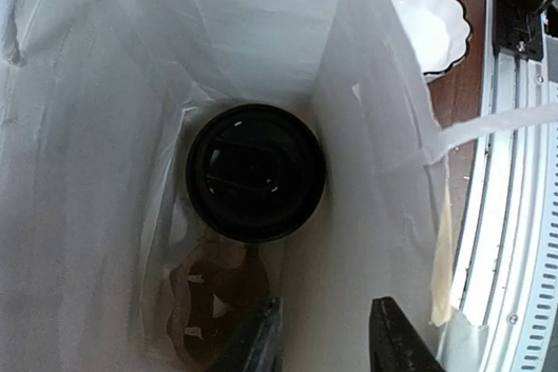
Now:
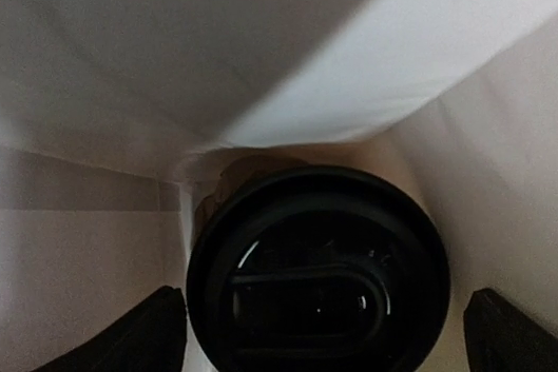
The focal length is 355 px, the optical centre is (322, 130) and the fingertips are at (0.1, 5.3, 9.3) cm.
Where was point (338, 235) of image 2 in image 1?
[270, 134]
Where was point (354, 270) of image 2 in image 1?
[274, 150]
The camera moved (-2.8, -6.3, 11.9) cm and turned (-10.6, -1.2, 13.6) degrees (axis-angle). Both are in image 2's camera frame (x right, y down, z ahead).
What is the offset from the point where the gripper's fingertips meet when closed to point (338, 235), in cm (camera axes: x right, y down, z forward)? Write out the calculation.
In image 1: (270, 134)
Lens distortion: small
With the camera's turn undone = (270, 134) rotated by (10.6, 1.2, -13.6) degrees = (272, 80)
Parallax in y = 80 - 235 = -155 px
Pixels from centre = 80 - 130 = -50 px
Depth = (focal length × move down - pixels from centre × move ahead) / parallax = (355 × (-6.3) - (-50) × 11.9) / (-155) = (-2236.5 - (-595)) / (-155) = -1641.5 / (-155) = 10.6 cm
Right of the camera = (x - centre x) × depth / focal length = (338 - 322) × 10.6 / 355 = 0.5 cm
Down from the camera = (y - centre y) × depth / focal length = (235 - 130) × 10.6 / 355 = 3.1 cm
From the fingertips = (right, down, depth) - fingertips = (0.5, 3.1, 10.6) - (0.1, 5.3, 9.3) = (0.4, -2.2, 1.3) cm
Would closing now pinch that exact spot? no
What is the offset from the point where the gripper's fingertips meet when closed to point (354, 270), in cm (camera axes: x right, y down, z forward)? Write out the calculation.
In image 1: (274, 150)
Lens distortion: small
With the camera's turn undone = (274, 150) rotated by (10.6, 1.2, -13.6) degrees = (280, 95)
Parallax in y = 95 - 270 = -175 px
Pixels from centre = 95 - 130 = -35 px
Depth = (focal length × move down - pixels from centre × move ahead) / parallax = (355 × (-6.3) - (-35) × 11.9) / (-175) = (-2236.5 - (-416.5)) / (-175) = -1820 / (-175) = 10.4 cm
Right of the camera ≈ 1.0 cm
Down from the camera ≈ 4.3 cm
From the fingertips = (right, down, depth) - fingertips = (1.0, 4.3, 10.4) - (0.1, 5.3, 9.3) = (0.9, -1.0, 1.1) cm
Would closing now pinch that exact spot? maybe
